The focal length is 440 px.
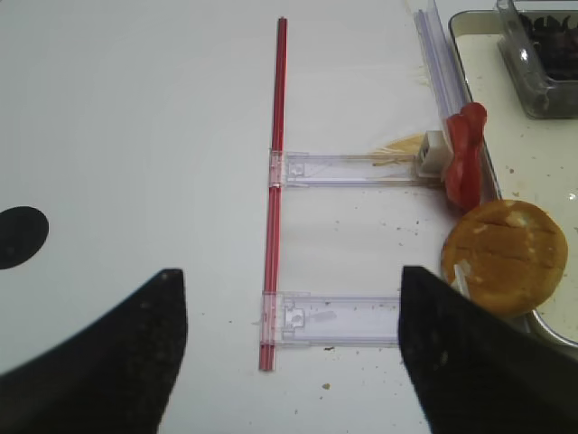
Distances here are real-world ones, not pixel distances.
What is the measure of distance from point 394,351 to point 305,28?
0.376 m

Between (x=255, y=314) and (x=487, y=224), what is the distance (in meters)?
0.185

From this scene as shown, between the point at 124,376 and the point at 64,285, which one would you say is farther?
the point at 64,285

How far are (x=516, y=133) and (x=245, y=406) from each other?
34.0 cm

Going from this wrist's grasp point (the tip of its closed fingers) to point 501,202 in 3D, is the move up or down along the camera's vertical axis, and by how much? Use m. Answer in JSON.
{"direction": "up", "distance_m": 0.024}

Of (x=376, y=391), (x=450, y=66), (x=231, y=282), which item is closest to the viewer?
(x=376, y=391)

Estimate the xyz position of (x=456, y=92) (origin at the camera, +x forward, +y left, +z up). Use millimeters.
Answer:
(456, -171, 106)

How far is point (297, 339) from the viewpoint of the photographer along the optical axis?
324 millimetres

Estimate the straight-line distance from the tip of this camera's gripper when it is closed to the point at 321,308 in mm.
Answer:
224

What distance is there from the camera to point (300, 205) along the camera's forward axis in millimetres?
388

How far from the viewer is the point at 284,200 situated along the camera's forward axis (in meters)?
0.392

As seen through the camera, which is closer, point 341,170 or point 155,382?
point 155,382

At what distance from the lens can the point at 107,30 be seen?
1.760 ft

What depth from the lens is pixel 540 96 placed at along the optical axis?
415 mm

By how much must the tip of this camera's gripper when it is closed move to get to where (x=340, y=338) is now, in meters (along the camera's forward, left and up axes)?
(0.202, -0.035, -0.076)

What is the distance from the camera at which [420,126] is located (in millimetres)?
435

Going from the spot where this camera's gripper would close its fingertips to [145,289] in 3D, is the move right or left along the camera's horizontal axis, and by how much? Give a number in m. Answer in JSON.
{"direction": "left", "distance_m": 0.034}

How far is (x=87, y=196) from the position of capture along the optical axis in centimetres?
40.1

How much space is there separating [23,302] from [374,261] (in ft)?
0.912

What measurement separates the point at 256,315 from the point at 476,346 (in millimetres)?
272

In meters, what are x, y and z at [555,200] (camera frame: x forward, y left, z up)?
(0.380, -0.226, -0.003)

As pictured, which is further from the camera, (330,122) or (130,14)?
(130,14)

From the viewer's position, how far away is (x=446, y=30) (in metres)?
0.513

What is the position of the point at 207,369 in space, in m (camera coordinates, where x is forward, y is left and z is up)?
(0.315, 0.059, -0.123)

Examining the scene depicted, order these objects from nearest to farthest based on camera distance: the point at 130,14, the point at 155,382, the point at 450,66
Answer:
the point at 155,382 < the point at 450,66 < the point at 130,14

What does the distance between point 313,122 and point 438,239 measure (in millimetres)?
166

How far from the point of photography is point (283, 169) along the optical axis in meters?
0.411
